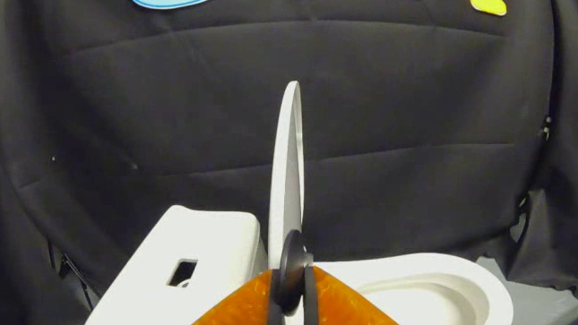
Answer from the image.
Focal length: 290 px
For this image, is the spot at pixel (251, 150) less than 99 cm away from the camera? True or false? true
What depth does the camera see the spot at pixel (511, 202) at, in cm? 90.3 cm
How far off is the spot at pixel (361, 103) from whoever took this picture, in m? 0.692 m
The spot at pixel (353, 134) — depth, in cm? 71.9 cm
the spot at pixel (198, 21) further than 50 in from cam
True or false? false
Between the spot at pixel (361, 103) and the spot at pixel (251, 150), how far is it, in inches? 11.8 in
